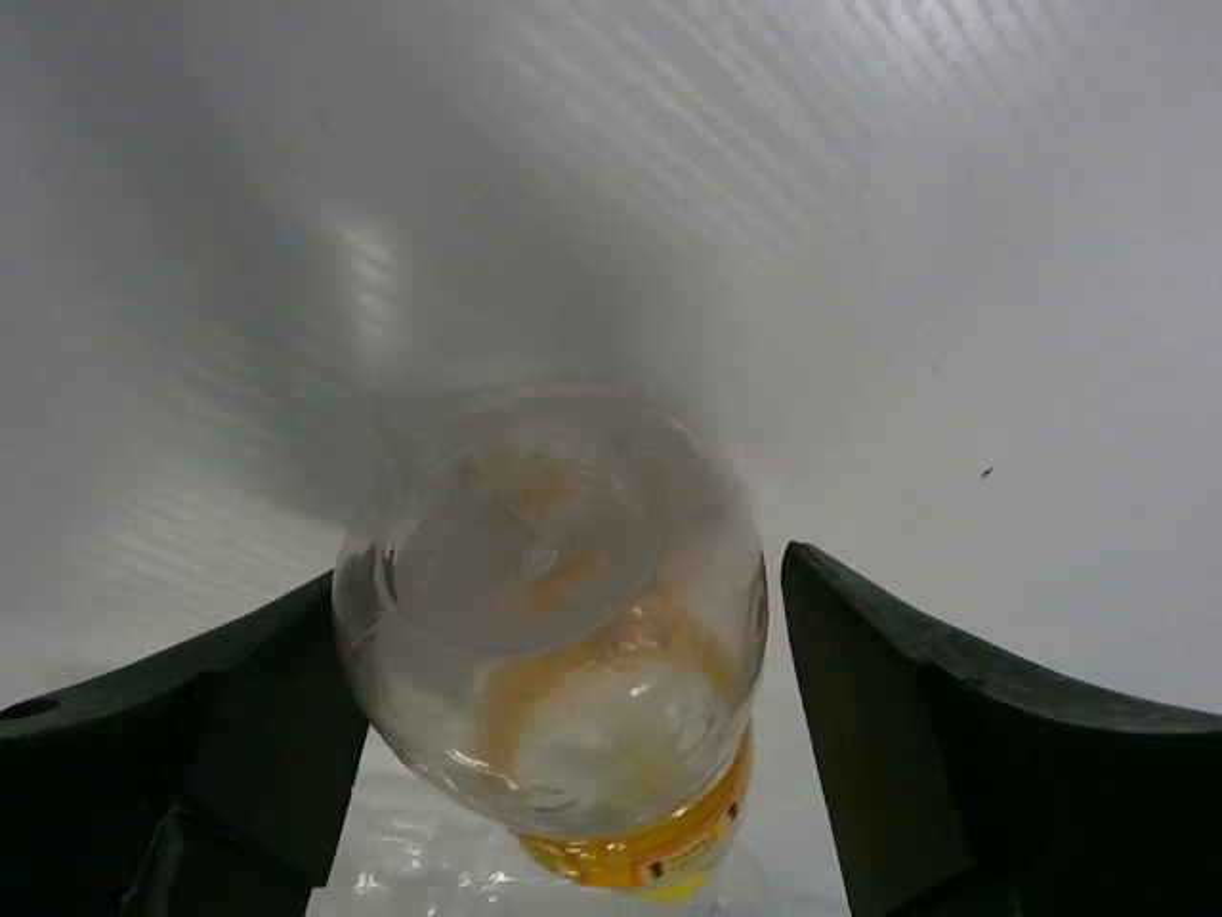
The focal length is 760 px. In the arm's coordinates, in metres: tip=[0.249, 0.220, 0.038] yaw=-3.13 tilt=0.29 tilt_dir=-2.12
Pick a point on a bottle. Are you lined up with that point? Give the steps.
Bottle: pixel (554, 593)
Where the gripper would land: (588, 561)
Offset right in the picture ~ -0.008 m
Offset up in the picture ~ 0.022 m, after correcting for the viewing angle (in raw pixels, the point is below the landing spot)
Picture right, in the arm's axes = (cos(yaw), sin(yaw)) = (cos(-3.13), sin(-3.13)) = (-1.000, -0.012)
Picture up, in the arm's axes = (-sin(yaw), cos(yaw)) = (0.012, -1.000)
Move = offset right * picture right + offset up * picture up = -0.008 * (-1.000, -0.012) + 0.022 * (0.012, -1.000) = (0.008, -0.022) m
Goal = tip + move = (0.249, 0.220) + (0.008, -0.022) = (0.257, 0.198) m
Length of the move = sqrt(0.008**2 + (-0.022)**2) = 0.023 m
Lined up (within 0.02 m)? 0.023 >= 0.02, so no
